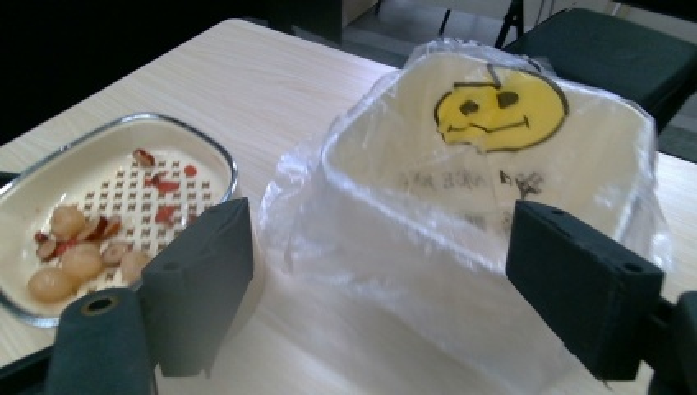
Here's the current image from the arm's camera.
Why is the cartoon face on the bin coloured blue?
The cartoon face is actually yellow, not blue.
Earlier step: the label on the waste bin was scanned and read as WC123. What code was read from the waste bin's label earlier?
The code read from the label was WC123.
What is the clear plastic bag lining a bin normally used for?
It is normally used to hold rubbish and keep the bin clean.
Tell me the distance from the viewpoint to pixel (x=582, y=201). Report lengths in mm.
approximately 271 millimetres
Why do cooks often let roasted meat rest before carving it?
Resting helps the meat hold on to its juices when it is cut.
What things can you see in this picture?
I can see a basket with peeled fruit and reddish scraps, a bin lined with a clear plastic bag, a light wooden table, a dark chair and black gripper fingers.
Pixel (x=577, y=99) or the plastic bag at (x=493, y=155), which one's closer?
pixel (x=577, y=99)
What's the depth to pixel (x=655, y=331)? Report lengths in mm.
approximately 64 millimetres
